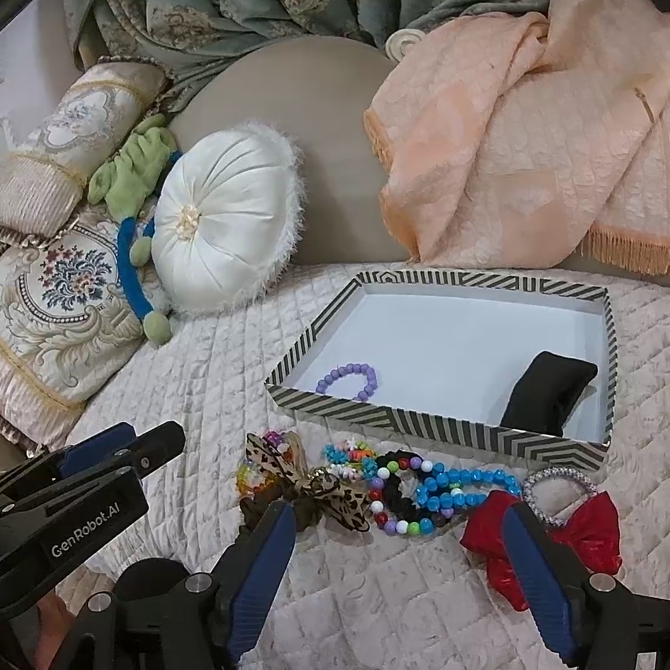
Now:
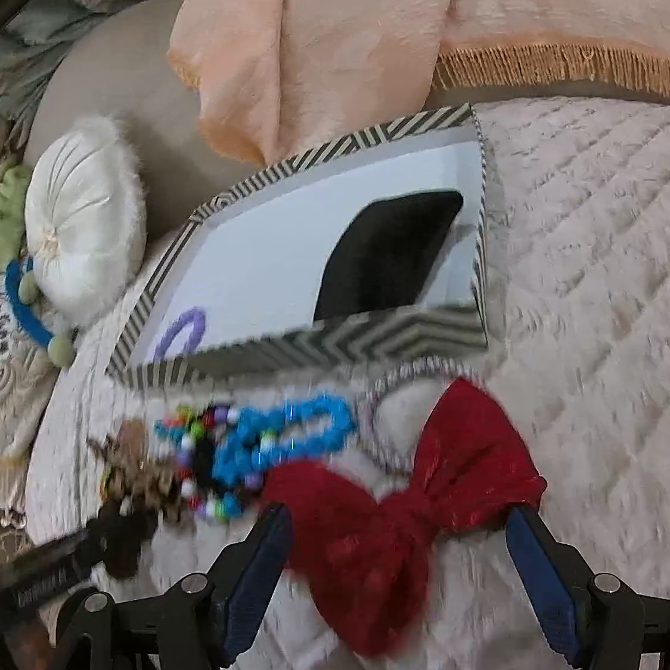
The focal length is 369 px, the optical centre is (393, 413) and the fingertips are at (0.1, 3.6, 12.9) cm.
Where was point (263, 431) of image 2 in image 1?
[454, 483]
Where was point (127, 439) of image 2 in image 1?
[288, 450]
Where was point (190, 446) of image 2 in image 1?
[385, 478]
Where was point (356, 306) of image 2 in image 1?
[543, 426]
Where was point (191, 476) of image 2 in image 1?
[380, 499]
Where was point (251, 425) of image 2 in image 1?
[448, 477]
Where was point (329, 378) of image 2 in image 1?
[501, 461]
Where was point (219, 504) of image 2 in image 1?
[413, 524]
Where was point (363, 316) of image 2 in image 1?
[548, 436]
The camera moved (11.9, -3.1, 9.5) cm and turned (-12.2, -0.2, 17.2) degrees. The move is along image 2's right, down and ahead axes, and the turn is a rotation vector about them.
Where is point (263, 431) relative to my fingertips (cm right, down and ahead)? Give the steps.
Same point in image 1: (454, 483)
Lens distortion: small
With the camera's turn undone = (454, 483) rotated by (12.2, 0.2, -17.2) degrees = (461, 384)
Shift in x = 461 - 263 = 198 px
Pixels from centre = 461 - 393 = 68 px
Depth = (focal length * move right - pixels from centre * move ahead) / shift = (369 * 11.9 - 68 * 9.5) / 198 = (4391.1 - 646) / 198 = 3745.1 / 198 = 18.9 cm
Right of the camera ~ -7.0 cm
Down from the camera ~ 0.9 cm
From the fingertips = (right, down, depth) - fingertips = (-7.0, 0.9, 18.9) - (0.1, 3.6, 12.9) = (-7.1, -2.7, 6.0) cm
Is that point where the fingertips would close? no
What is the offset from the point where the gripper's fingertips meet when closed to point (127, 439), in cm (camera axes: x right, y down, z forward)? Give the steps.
Same point in image 1: (288, 450)
Lens distortion: too large to triangulate
Depth ~ 24.0 cm
Right of the camera ~ -21.4 cm
Down from the camera ~ 2.1 cm
From the fingertips = (right, down, depth) - fingertips = (-21.4, 2.1, 24.0) - (0.1, 3.6, 12.9) = (-21.5, -1.5, 11.1) cm
Is that point where the fingertips would close? no
